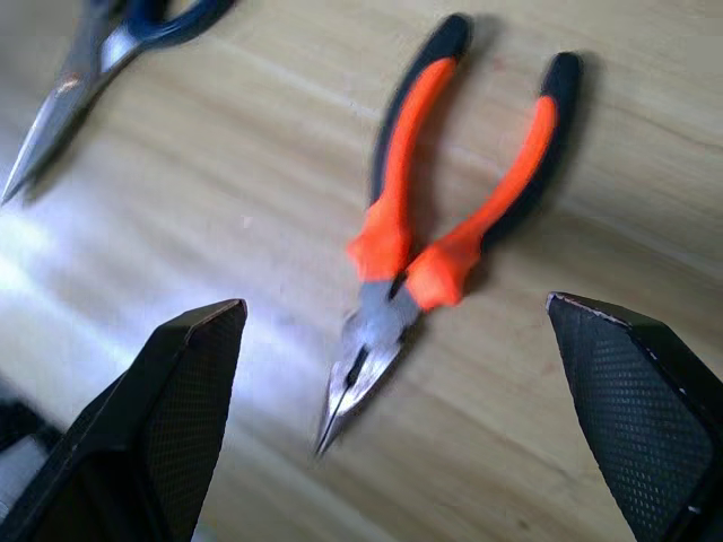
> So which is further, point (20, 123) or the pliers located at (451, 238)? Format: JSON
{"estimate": "point (20, 123)"}
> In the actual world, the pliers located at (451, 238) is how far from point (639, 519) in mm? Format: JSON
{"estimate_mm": 94}
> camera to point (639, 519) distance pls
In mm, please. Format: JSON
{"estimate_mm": 70}
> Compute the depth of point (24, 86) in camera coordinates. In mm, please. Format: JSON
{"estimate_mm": 212}
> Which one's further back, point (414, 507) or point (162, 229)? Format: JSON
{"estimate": "point (162, 229)"}
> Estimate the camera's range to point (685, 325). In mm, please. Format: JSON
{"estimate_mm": 142}
